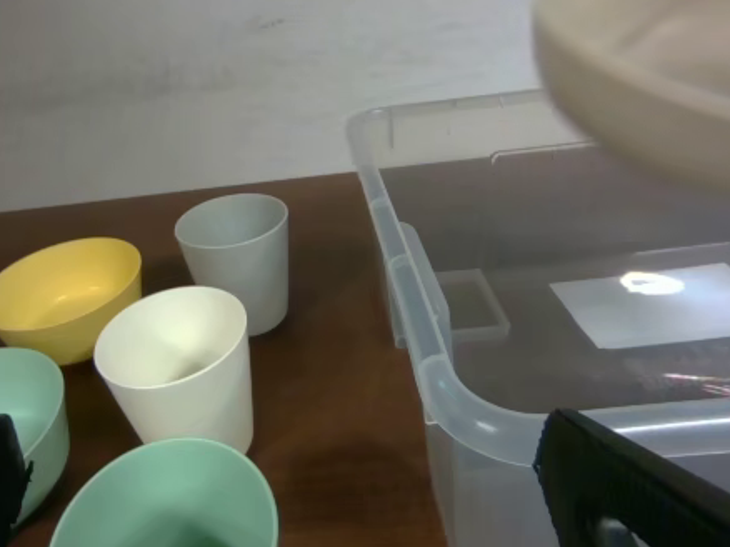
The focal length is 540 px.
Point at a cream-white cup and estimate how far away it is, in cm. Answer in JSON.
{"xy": [172, 346], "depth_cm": 30.9}
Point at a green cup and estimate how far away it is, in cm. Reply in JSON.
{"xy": [179, 496], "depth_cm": 21.5}
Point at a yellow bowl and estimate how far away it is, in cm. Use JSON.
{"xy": [49, 301], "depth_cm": 44.5}
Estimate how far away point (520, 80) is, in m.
0.570
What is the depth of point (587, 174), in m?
0.361
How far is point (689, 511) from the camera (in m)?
0.062
